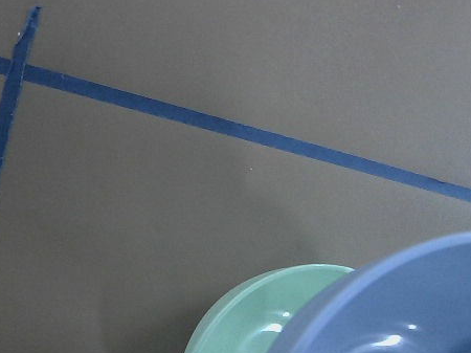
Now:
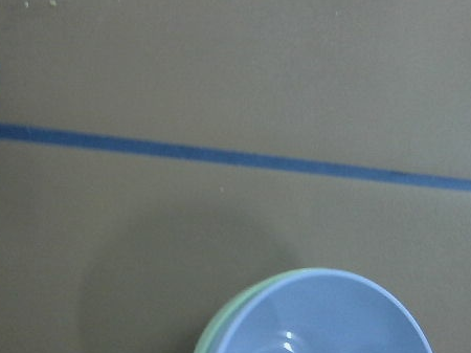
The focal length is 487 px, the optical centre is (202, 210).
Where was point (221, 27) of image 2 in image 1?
[275, 1]
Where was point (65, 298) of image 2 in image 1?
[74, 254]
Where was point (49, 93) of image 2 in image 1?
[89, 43]
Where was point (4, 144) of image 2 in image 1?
[35, 87]
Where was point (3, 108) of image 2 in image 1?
[40, 51]
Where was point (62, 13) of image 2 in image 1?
out of view
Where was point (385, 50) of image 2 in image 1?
[443, 51]
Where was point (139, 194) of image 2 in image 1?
[165, 160]
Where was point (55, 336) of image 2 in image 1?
[59, 291]
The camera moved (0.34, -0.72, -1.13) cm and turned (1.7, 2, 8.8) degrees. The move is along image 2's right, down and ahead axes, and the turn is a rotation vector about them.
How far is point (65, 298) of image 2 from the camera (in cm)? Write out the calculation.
Same point in image 1: (74, 254)
Lens distortion: small
Corrected for the turn = (74, 254) rotated by (-1.7, -2, -8.8) degrees = (65, 290)
Disparity in y = 290 − 298 = -8 px, too small to triangulate
Estimated depth ≈ 30.2 cm
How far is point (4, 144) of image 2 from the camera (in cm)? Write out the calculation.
Same point in image 1: (35, 87)
Lens distortion: small
Corrected for the turn = (35, 87) rotated by (-1.7, -2, -8.8) degrees = (1, 129)
Disparity in y = 129 − 144 = -15 px
Pixels from centre = 129 − 210 = -81 px
Depth = (focal length × move down − pixels from centre × move ahead) / disparity = (487 × (-0.72) − (-81) × (-1.13)) / (-15) = (-350.64 − 91.53) / (-15) = -442.17 / (-15) = 29.5 cm
